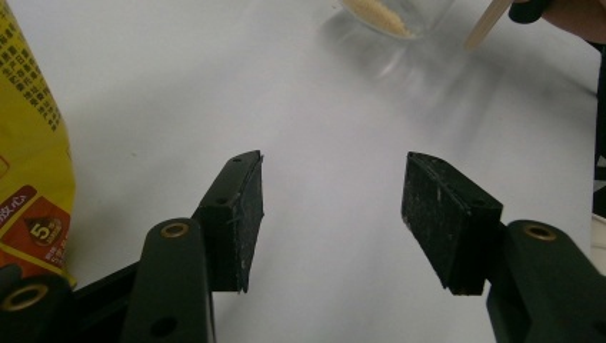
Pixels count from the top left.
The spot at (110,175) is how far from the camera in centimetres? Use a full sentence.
As far as I can tell, the spot at (110,175) is 14.7 cm from the camera.
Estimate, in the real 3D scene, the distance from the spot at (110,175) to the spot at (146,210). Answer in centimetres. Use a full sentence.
The vector from the spot at (110,175) to the spot at (146,210) has a length of 2.5 cm.
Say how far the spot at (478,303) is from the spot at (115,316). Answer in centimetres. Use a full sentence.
The spot at (115,316) lies at a distance from the spot at (478,303) of about 18.5 cm.
